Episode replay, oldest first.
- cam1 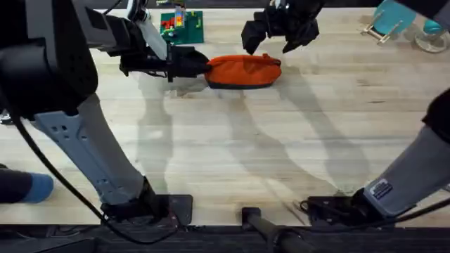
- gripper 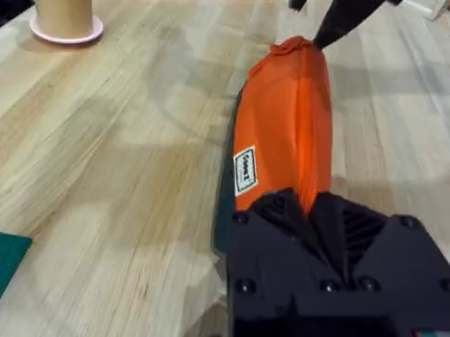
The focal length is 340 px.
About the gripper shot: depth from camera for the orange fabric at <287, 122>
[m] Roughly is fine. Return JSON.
{"value_m": 0.23}
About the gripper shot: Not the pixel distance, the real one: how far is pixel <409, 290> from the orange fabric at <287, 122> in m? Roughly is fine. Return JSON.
{"value_m": 0.15}
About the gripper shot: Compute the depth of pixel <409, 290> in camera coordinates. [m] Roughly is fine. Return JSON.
{"value_m": 0.10}
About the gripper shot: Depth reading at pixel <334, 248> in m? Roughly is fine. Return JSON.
{"value_m": 0.13}
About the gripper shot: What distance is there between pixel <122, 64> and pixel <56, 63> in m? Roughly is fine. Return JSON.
{"value_m": 0.07}
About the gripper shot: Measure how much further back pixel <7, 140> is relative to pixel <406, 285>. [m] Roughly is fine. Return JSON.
{"value_m": 0.18}
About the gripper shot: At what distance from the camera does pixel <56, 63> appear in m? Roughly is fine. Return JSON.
{"value_m": 0.36}
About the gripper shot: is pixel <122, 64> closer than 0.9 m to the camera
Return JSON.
{"value": true}
